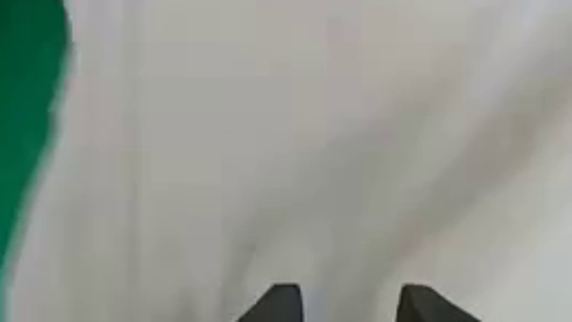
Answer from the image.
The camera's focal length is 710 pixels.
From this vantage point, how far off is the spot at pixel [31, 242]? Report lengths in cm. 18.1
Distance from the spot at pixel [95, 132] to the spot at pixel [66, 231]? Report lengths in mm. 28
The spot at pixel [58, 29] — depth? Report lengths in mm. 199
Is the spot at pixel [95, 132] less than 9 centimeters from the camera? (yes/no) No
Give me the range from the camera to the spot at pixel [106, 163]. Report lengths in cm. 18.8
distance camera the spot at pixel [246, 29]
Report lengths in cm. 20.4
